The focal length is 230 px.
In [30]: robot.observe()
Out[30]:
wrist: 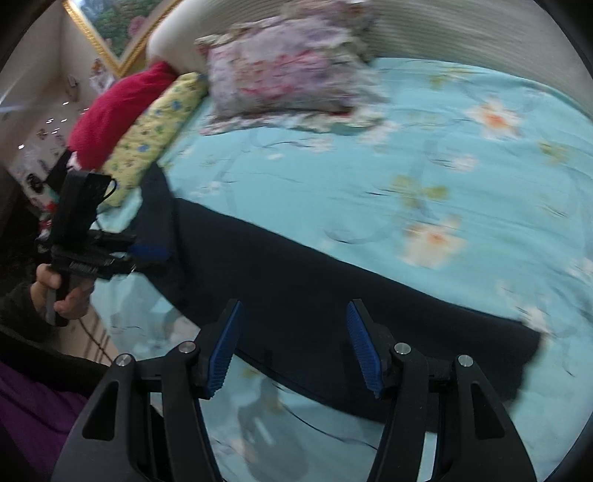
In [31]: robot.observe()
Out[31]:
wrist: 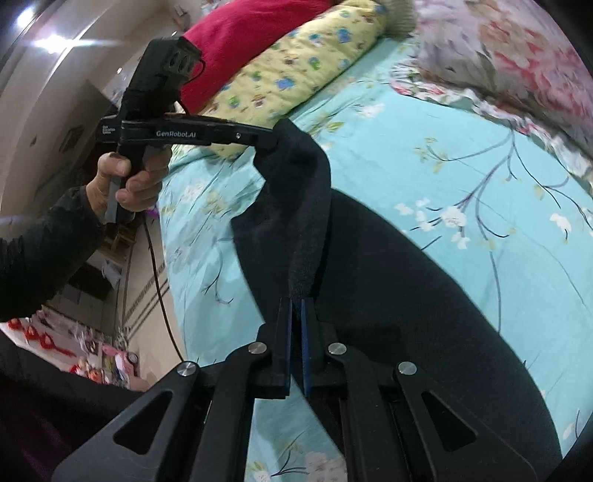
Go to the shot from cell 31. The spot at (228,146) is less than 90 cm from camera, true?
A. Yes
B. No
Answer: A
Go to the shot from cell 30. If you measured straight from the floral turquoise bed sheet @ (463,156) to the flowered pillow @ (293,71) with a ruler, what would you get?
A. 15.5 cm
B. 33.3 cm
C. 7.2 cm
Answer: B
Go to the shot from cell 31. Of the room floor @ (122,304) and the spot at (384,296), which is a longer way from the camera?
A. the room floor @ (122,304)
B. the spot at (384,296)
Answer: A
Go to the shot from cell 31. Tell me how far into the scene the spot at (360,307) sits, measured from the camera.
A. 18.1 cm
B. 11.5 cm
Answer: A
